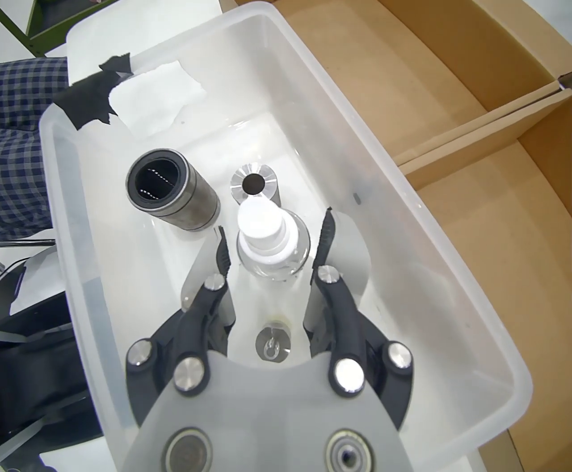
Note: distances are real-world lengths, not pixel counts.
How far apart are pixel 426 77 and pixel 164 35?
356mm

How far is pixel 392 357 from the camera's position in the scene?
65mm

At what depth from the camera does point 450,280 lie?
100mm

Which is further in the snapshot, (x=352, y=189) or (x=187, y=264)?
(x=187, y=264)

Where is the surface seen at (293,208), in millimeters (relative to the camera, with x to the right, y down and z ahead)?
(15, -19, 212)

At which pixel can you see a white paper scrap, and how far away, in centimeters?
[152, 100], 17.5 centimeters

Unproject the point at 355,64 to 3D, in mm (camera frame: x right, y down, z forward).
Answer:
(91, -192, 240)

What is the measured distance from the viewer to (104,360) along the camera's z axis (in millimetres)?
105

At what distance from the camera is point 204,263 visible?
99mm

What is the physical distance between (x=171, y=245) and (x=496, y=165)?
13.33 inches

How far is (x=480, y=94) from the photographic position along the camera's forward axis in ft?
0.68

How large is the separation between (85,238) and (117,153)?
4.19 inches

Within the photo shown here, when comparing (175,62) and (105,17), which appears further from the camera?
(105,17)

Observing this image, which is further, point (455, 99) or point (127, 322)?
point (455, 99)

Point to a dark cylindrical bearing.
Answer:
(173, 190)

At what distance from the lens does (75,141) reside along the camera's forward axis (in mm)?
166

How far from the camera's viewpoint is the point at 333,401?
0.170 ft

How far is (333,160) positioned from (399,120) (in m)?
0.12

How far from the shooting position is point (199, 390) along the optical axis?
2.07 inches
